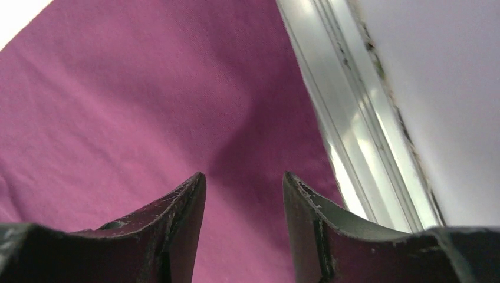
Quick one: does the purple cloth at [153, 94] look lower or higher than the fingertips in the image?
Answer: In the image, the purple cloth at [153, 94] appears higher than the fingertips.
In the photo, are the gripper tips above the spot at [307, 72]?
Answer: No.
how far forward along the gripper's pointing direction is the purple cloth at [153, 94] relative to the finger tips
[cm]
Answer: Estimated 5.6cm.
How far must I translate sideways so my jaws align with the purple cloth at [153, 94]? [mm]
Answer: 61mm to the left, roughly.
